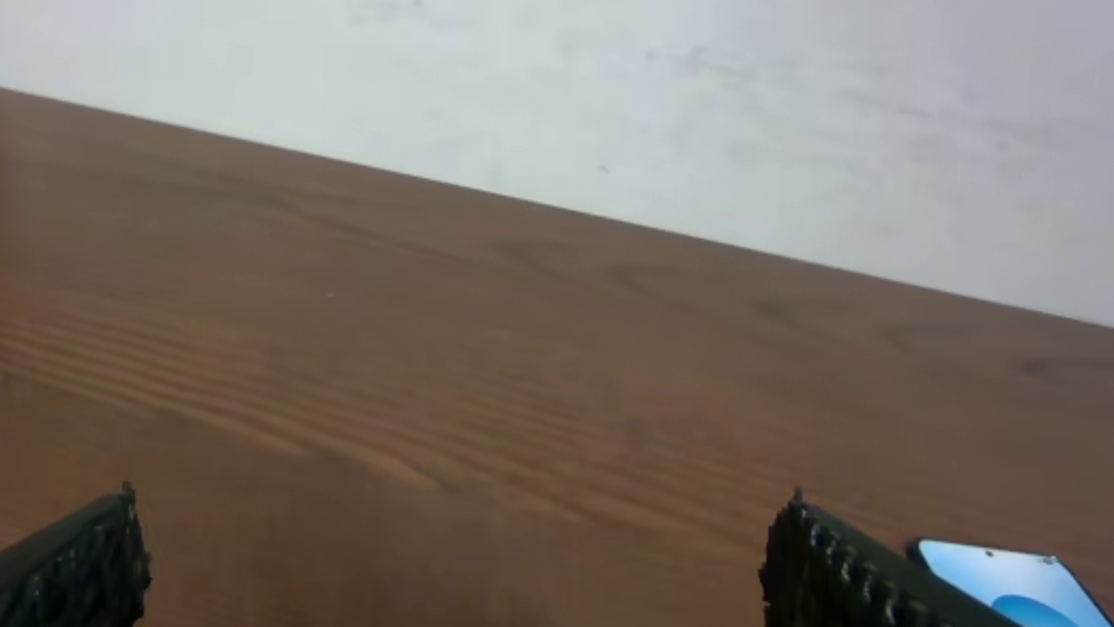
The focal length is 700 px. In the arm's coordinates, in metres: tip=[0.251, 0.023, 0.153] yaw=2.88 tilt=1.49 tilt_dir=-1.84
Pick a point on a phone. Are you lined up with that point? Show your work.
Phone: at (1018, 585)
Going straight down, the gripper lands: below the image
Offset right in the image ≈ 0.281 m
Offset up in the image ≈ 0.138 m
Image right, in the arm's axes = (cos(yaw), sin(yaw)) = (cos(2.88), sin(2.88)) = (-0.966, 0.259)
Image up, in the arm's axes = (-sin(yaw), cos(yaw)) = (-0.259, -0.966)
Move = offset right × image right + offset up × image up = 0.281 × (-0.966, 0.259) + 0.138 × (-0.259, -0.966) = (-0.307, -0.061) m
Goal = tip + move = (0.251, 0.023) + (-0.307, -0.061) = (-0.056, -0.038) m
Length of the move = √((-0.307)² + (-0.061)²) = 0.313 m
Lined up (within 0.02 m)? 0.313 ≥ 0.02, so no
